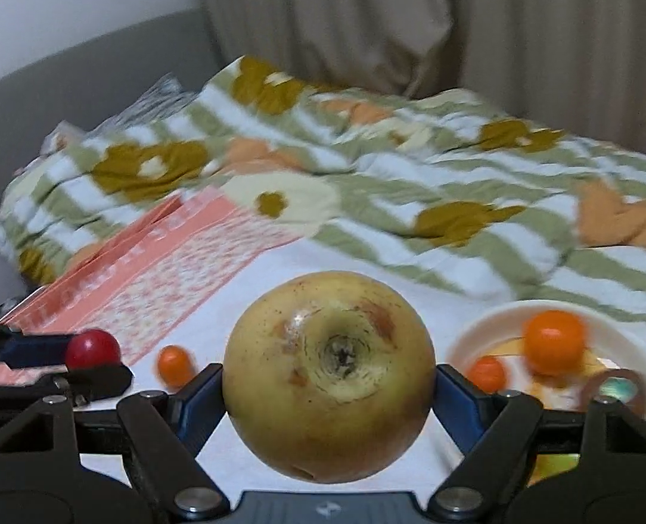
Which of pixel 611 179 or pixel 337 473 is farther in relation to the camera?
pixel 611 179

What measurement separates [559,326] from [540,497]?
307 mm

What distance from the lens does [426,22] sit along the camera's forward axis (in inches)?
46.25

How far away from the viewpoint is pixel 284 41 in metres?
1.552

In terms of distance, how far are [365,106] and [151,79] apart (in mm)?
865

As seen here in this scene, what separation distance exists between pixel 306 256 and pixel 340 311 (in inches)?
16.24

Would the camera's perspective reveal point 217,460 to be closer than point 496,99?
Yes

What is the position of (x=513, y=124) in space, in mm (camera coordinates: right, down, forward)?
(544, -396, 1151)

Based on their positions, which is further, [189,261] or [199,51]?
[199,51]

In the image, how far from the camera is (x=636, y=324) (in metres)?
0.533

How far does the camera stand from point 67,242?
0.981m

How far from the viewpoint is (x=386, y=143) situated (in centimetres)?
104.7

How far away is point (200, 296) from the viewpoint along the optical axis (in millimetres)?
472

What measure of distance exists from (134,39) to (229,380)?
1.686 metres

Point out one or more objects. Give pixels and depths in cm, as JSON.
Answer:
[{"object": "rumpled green-striped flowered quilt", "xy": [470, 186], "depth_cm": 92.8}, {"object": "large yellow apple", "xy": [330, 376], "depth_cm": 10.7}, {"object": "bowl", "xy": [619, 334], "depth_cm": 31.8}, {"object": "small orange fruit", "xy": [175, 364], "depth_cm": 36.0}]

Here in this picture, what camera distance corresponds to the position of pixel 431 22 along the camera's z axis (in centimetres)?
116.7

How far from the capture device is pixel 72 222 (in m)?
1.014

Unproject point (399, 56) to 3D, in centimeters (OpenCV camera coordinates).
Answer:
(25.2, -67.9, 134.7)
